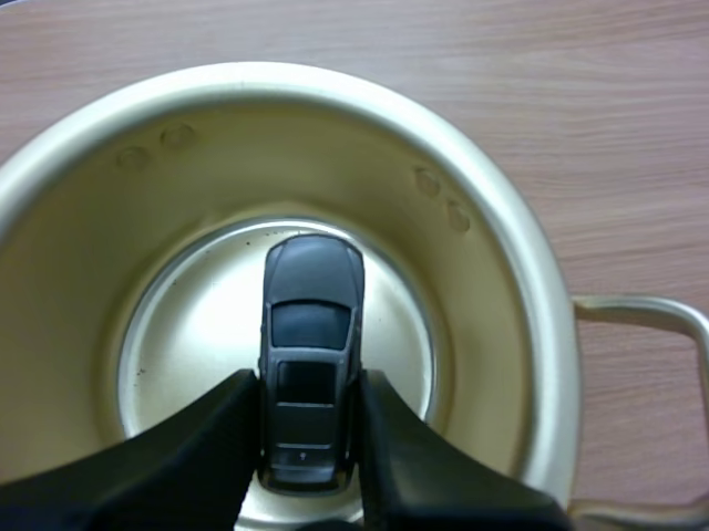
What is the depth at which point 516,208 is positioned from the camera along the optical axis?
115mm

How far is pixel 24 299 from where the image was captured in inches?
4.99

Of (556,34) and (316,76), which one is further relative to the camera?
(556,34)

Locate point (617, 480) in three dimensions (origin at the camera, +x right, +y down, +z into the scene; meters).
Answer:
(0.099, 0.081, 0.162)

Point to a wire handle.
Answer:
(655, 314)

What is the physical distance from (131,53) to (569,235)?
0.751ft

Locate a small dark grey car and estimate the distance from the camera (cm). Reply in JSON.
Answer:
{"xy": [310, 321], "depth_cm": 10.3}

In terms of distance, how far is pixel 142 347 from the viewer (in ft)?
0.55

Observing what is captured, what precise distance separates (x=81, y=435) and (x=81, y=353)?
0.03m

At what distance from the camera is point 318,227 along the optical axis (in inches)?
7.22

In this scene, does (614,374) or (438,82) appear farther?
(438,82)

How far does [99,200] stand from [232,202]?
4.9 cm

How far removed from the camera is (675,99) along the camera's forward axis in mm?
213

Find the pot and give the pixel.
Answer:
(487,287)

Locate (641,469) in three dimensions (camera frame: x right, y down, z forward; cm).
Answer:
(11.0, 7.7, 16.4)

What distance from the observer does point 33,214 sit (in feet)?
0.39

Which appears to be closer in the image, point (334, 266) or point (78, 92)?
point (334, 266)

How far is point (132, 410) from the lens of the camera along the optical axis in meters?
0.16

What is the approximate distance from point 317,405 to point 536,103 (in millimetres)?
184

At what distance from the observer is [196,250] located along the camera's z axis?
0.18 meters
